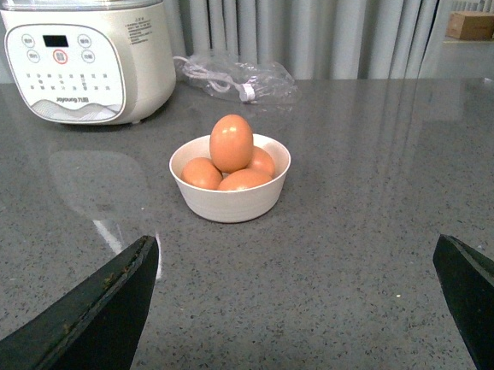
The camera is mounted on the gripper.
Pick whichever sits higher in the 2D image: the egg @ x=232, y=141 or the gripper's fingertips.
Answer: the egg @ x=232, y=141
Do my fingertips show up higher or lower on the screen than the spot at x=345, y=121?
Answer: lower
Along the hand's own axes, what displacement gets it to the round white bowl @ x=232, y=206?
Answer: 0.035 meters left, 0.109 meters down, 0.168 meters forward
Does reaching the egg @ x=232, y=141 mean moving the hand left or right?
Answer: left
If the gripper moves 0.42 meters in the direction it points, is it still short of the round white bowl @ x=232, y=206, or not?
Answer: no
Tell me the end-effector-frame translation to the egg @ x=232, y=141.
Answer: 0.037 meters left, 0.068 meters down, 0.213 meters forward
